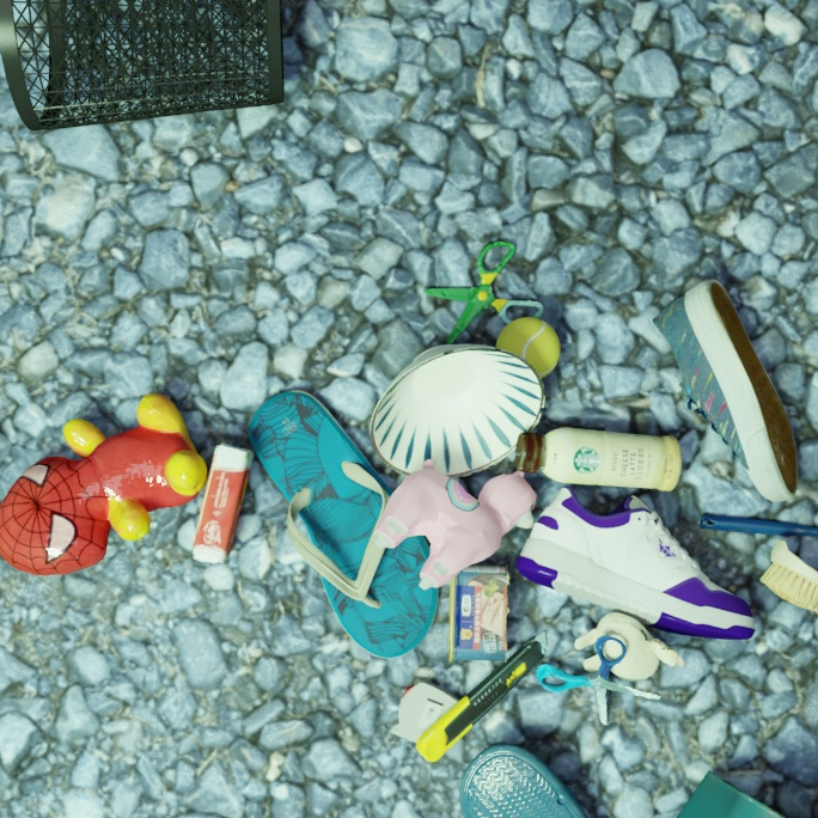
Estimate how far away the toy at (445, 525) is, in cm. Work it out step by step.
Edge pixels: (418, 583), (536, 495)
True size across the line of sight ≈ 14.5 cm
Size in pixels = √((536 - 418)² + (583 - 495)²) = 147 px
Focal length ≈ 1100 px
Distance = focal length · true size / size in pixels = 1100 · 14.5 / 147 = 108.5 cm
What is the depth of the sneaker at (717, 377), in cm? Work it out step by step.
Edge pixels: (685, 292), (788, 500)
True size across the line of sight ≈ 23.7 cm
Size in pixels = √((788 - 685)² + (500 - 292)²) = 232 px
Distance = focal length · true size / size in pixels = 1100 · 23.7 / 232 = 112.4 cm
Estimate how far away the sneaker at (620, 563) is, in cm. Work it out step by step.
Edge pixels: (525, 541), (754, 625)
True size across the line of sight ≈ 24.4 cm
Size in pixels = √((754 - 525)² + (625 - 541)²) = 244 px
Distance = focal length · true size / size in pixels = 1100 · 24.4 / 244 = 110.0 cm
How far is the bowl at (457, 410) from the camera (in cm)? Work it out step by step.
Edge pixels: (372, 410), (542, 410)
True size across the line of sight ≈ 17.0 cm
Size in pixels = 542 - 372 = 170 px
Distance = focal length · true size / size in pixels = 1100 · 17.0 / 170 = 110.0 cm
